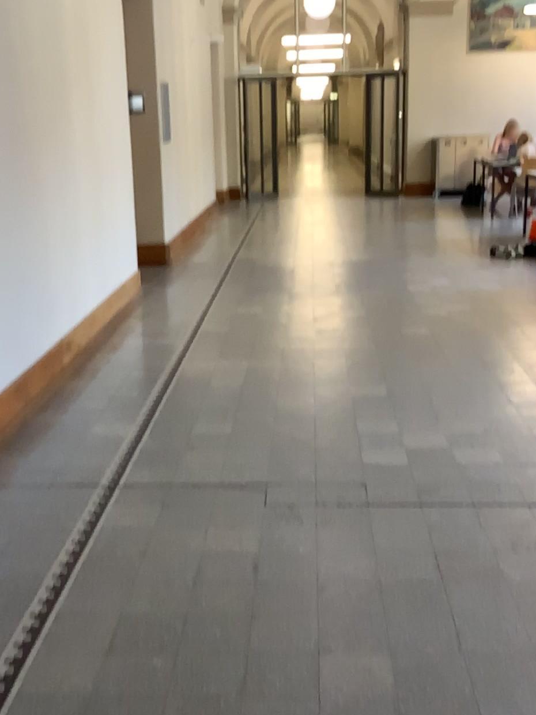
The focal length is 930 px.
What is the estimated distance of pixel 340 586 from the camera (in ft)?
9.83

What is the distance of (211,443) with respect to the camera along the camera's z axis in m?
4.31

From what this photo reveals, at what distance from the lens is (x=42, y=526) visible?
3480mm

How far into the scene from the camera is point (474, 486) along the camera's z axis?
375 centimetres

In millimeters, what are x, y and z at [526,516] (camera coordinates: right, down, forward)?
(955, 589, 3461)

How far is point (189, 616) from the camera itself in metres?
2.84

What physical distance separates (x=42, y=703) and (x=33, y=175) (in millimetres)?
3177

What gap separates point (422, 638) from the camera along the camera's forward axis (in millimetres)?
2695

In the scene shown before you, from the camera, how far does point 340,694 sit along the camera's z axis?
96.7 inches

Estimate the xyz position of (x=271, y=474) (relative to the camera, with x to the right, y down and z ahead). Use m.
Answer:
(0.01, 0.49, 3.94)

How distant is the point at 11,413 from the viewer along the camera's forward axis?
4562mm

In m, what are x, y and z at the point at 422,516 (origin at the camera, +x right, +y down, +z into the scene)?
(0.58, 0.59, 3.48)

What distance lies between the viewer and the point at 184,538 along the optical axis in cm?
336
